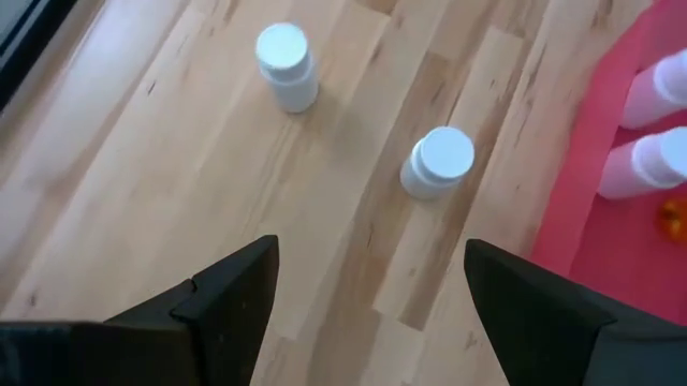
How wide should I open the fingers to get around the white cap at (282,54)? I'd estimate 3.6 centimeters.
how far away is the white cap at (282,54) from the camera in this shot Close to 23.7 centimeters.
